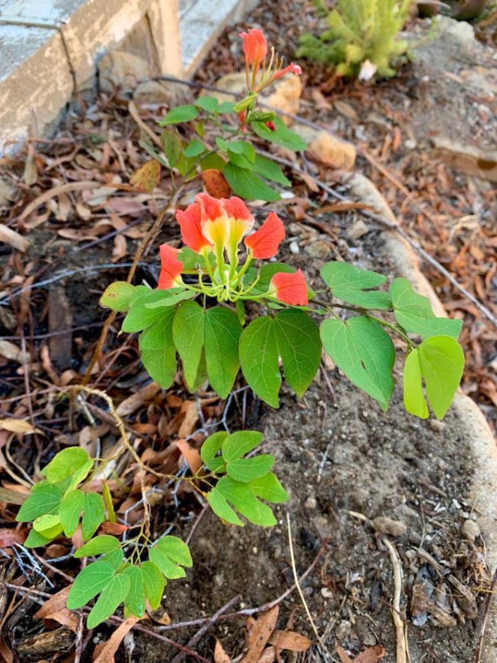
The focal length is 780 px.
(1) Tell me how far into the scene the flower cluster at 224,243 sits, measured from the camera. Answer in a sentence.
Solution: Relative to the camera, the flower cluster at 224,243 sits at a depth of 54.8cm.
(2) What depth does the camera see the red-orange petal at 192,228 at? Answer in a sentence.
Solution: From where the picture was taken, the red-orange petal at 192,228 is about 54.9cm away.
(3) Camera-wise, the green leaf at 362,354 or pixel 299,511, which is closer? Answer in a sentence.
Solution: Between the green leaf at 362,354 and pixel 299,511, the lens is nearest to the green leaf at 362,354.
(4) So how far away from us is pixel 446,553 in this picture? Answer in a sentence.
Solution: The z-distance from the camera to pixel 446,553 is 75.7cm.
